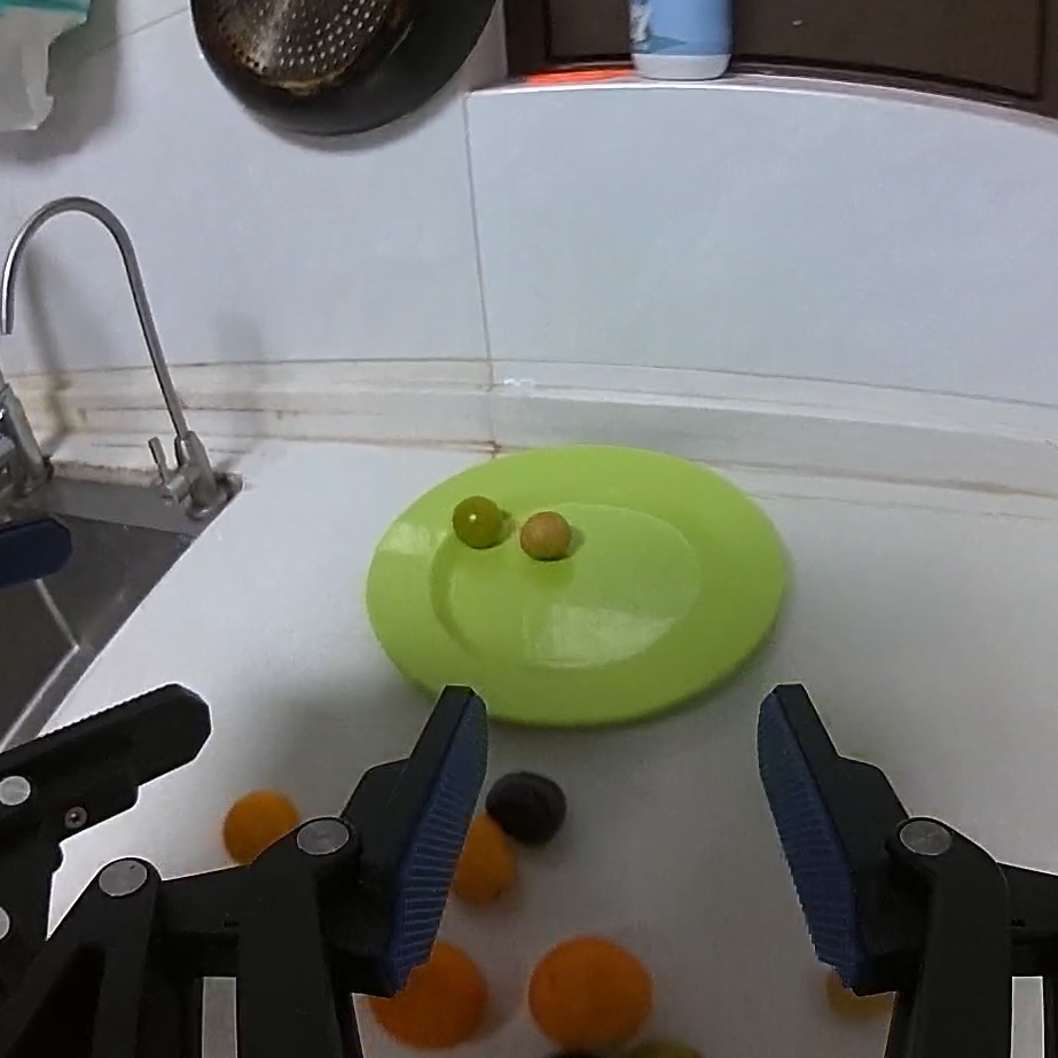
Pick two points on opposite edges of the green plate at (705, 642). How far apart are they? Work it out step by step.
Real size ≈ 21.9 cm
Edge pixels: (365, 587), (788, 587)
Size in the image = 788 − 365 = 423 px
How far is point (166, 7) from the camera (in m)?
0.335
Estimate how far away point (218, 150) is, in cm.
40.6
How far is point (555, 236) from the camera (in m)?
0.417
